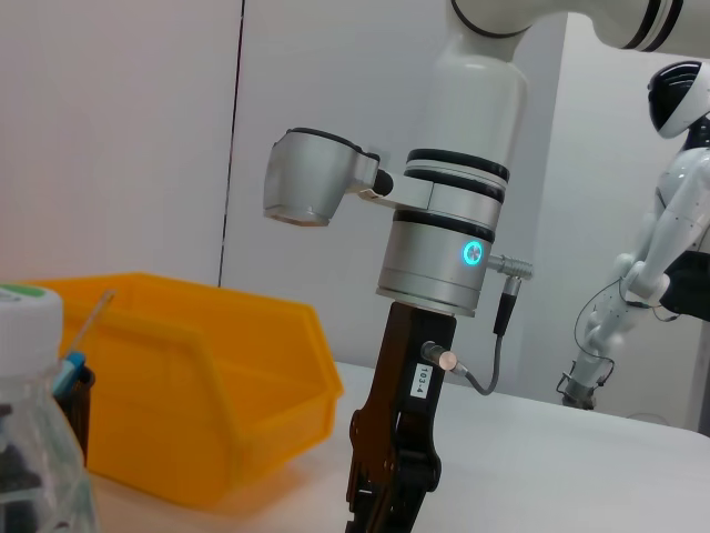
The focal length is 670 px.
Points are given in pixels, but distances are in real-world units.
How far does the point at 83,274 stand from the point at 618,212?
7.513 feet

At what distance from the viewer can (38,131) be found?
567mm

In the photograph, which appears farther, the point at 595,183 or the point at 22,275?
the point at 595,183

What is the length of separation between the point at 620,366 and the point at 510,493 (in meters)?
2.047

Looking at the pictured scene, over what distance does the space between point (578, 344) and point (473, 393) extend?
1294 mm

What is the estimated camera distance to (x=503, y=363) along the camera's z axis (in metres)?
0.817

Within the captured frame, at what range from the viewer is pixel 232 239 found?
898 millimetres

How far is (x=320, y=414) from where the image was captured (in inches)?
19.30

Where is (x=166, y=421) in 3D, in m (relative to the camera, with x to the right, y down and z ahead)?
(-0.113, 0.095, 0.423)

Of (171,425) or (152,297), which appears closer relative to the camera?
(171,425)

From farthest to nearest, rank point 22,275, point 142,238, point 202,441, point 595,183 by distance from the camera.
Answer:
1. point 595,183
2. point 142,238
3. point 22,275
4. point 202,441

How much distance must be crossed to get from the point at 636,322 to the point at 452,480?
1.437 meters

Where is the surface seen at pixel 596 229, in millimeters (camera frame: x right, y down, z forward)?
(938, -151, 2571)

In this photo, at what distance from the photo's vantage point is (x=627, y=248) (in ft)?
8.329

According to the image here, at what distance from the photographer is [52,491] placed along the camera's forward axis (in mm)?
161

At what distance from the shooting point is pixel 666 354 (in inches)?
91.14

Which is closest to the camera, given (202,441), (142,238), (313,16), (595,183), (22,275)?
(202,441)

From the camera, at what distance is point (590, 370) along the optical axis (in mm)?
1867

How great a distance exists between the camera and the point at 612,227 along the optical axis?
255.2cm

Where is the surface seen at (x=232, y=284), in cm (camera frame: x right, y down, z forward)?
(-15.4, 2.1, 90.3)

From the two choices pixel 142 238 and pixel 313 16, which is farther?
pixel 313 16

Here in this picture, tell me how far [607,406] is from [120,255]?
2107mm

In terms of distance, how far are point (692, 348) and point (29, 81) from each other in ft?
7.455
